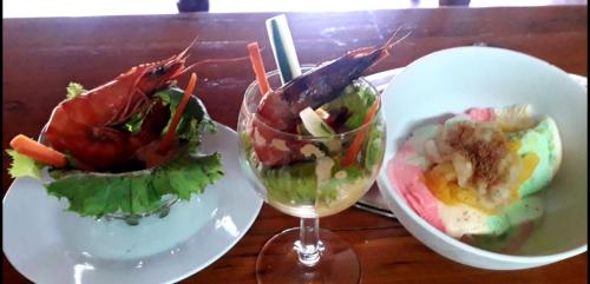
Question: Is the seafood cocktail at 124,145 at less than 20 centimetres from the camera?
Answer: No.

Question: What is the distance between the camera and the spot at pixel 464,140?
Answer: Approximately 55.8 centimetres.

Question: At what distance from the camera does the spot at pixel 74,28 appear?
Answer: Approximately 73.0 centimetres.

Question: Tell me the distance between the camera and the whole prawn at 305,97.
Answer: Approximately 49.1 centimetres.

